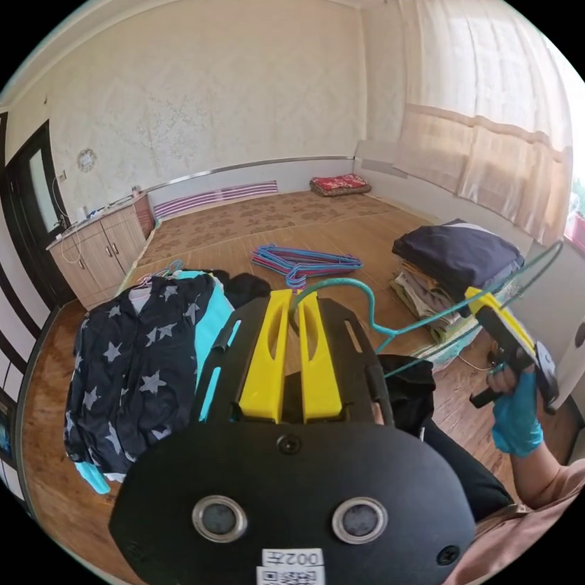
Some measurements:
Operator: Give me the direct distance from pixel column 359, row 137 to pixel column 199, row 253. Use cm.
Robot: 274.1 centimeters
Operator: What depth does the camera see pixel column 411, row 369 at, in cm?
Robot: 52.9 centimeters
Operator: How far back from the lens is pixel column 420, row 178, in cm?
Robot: 160.5 centimeters
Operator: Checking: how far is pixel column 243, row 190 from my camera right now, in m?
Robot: 2.240 meters
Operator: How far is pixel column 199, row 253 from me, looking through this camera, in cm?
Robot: 129.0 centimeters
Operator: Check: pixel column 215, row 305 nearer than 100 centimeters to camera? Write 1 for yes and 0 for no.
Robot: 1
